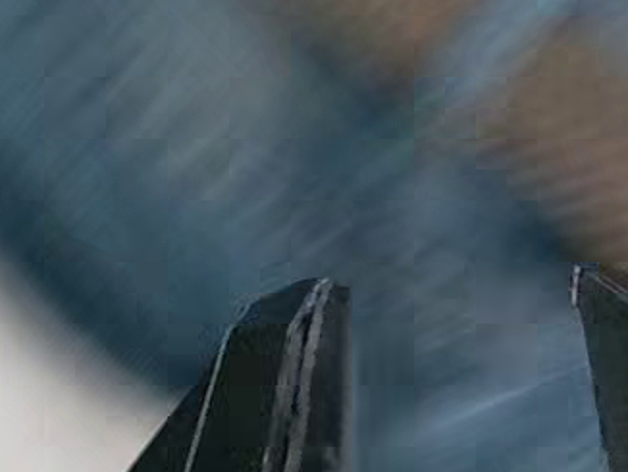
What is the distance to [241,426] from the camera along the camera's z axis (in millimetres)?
66

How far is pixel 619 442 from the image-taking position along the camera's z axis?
3.21 inches

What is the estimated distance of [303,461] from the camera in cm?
6.5

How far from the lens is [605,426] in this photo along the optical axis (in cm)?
9.0

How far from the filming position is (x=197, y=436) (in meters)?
0.066

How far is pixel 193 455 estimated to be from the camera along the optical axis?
0.212ft

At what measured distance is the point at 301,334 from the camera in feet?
0.251

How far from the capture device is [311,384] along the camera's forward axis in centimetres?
7.1
